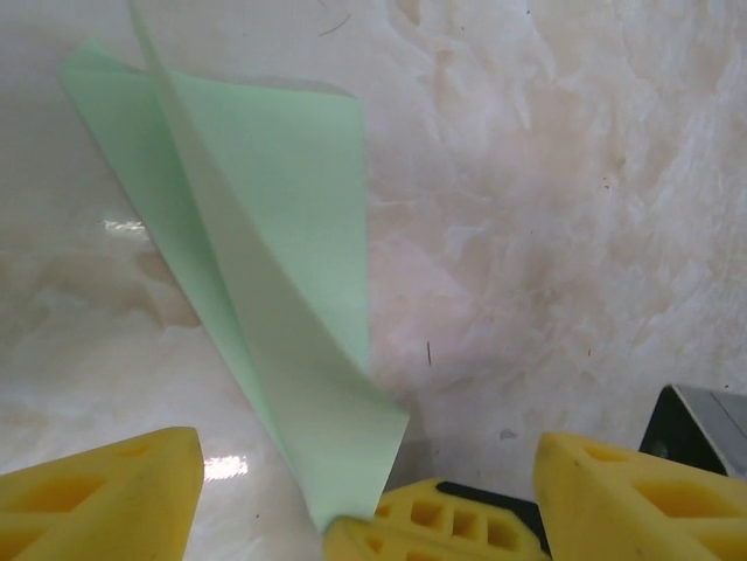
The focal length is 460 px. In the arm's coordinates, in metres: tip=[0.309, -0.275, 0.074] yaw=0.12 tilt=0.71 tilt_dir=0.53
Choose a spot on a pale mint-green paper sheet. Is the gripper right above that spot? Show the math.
Pale mint-green paper sheet: pixel (242, 178)
Going straight down, the gripper lands at: (249, 367)
Gap right in the picture ≈ 0.001 m
Gap up in the picture ≈ 0.056 m
Picture right, in the arm's axes = (cos(yaw), sin(yaw)) = (cos(0.12), sin(0.12)) = (0.993, 0.120)
Picture up, in the arm's axes = (-sin(yaw), cos(yaw)) = (-0.120, 0.993)
Move = gap right × picture right + gap up × picture up = 0.001 × (0.993, 0.120) + 0.056 × (-0.120, 0.993) = (-0.006, 0.056) m
Goal = tip + move = (0.309, -0.275) + (-0.006, 0.056) = (0.303, -0.219) m
Length of the move = √((-0.006)² + 0.056²) = 0.056 m
Lined up (within 0.02 m)? 0.056 ≥ 0.02, so no
